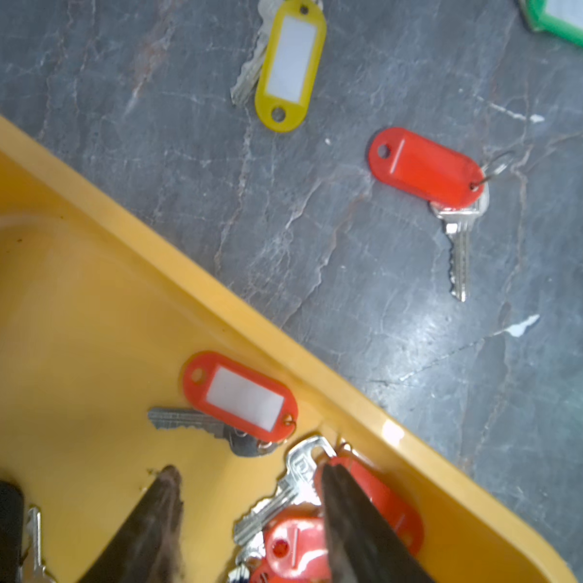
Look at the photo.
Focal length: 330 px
**Question:** What's the grasp width for the red-tagged key @ <419, 166>?
**Answer:** About 0.022 metres

**Question:** Please tell me how long the red-tagged key @ <419, 166> is.
**Answer:** About 0.051 metres

**Question:** How far into the scene is the red-tagged key @ <419, 166>, counting from the camera?
**Answer:** About 0.135 metres

**Question:** Measure how far the red-tagged key @ <419, 166> and the silver metal key @ <296, 490> are from each other.
**Answer:** About 0.135 metres

